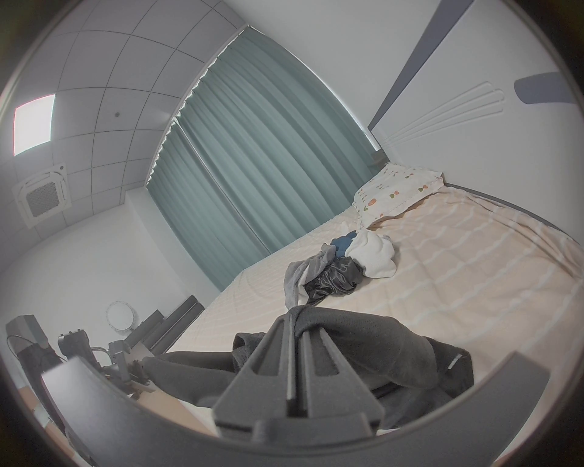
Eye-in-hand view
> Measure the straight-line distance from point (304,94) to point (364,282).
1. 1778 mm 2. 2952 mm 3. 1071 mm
1. 1778 mm
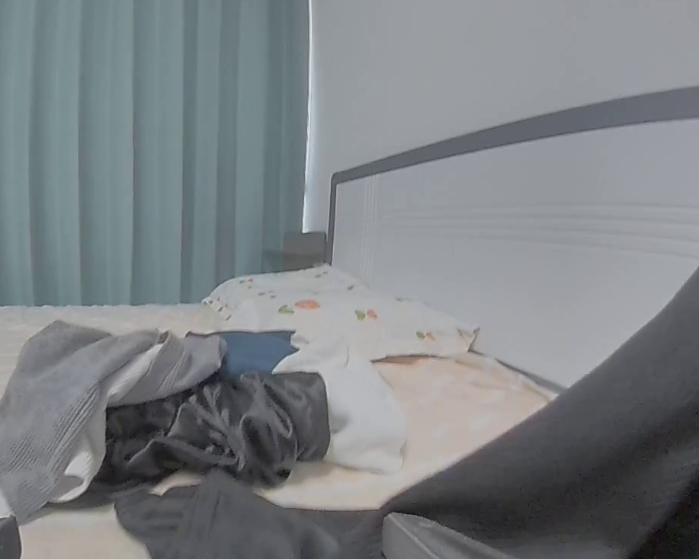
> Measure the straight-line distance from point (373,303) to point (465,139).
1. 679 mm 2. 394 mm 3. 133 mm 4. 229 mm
2. 394 mm
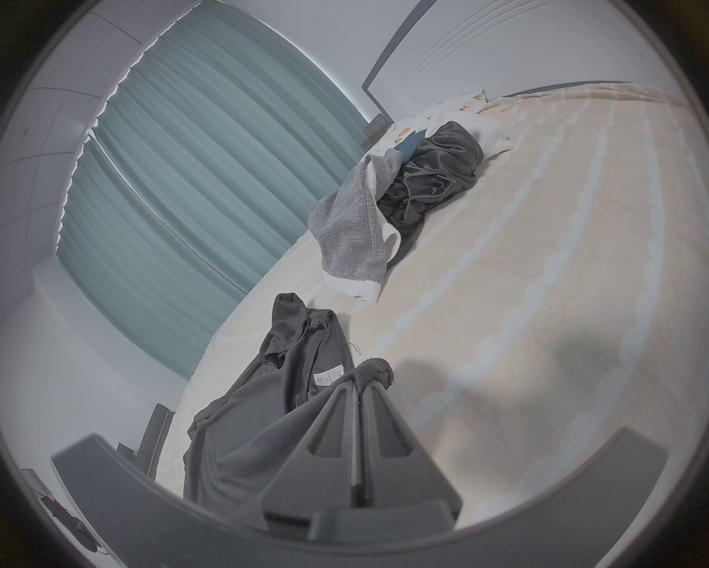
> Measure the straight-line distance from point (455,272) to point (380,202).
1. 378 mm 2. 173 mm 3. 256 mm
2. 173 mm
